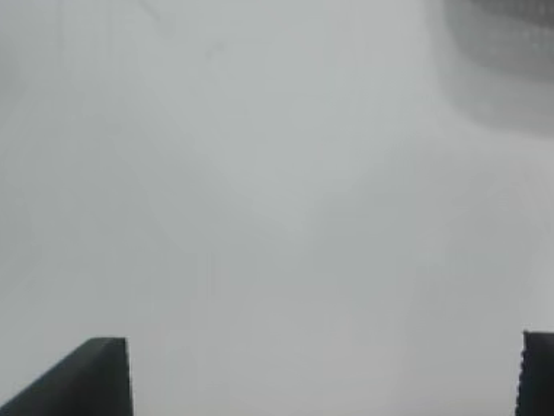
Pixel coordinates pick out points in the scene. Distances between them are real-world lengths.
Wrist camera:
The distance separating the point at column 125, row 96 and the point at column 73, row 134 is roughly 31 mm.
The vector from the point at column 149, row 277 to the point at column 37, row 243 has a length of 55 mm.
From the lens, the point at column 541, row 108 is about 371 mm away.
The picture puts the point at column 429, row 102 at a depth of 372 mm.
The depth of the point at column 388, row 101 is 373 mm.
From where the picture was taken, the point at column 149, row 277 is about 369 mm away.
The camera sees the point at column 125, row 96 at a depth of 375 mm.
